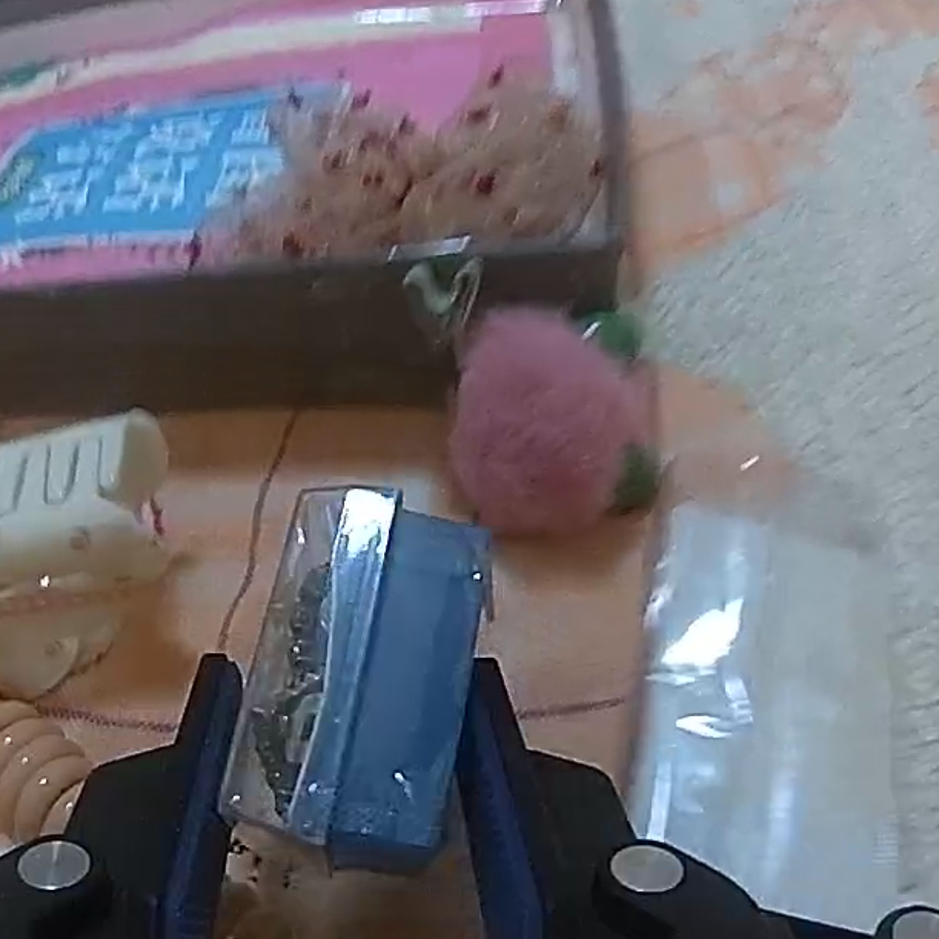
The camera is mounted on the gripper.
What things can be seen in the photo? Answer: Small plastic box, fluffy pink ball, clear plastic packet, large dark-edged box, cream plastic object, coiled cord
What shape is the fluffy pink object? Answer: Roughly round, like a ball
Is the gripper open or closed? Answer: Partly open, with its jaws around an object
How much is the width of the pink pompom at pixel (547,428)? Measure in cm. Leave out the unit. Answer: 3.1
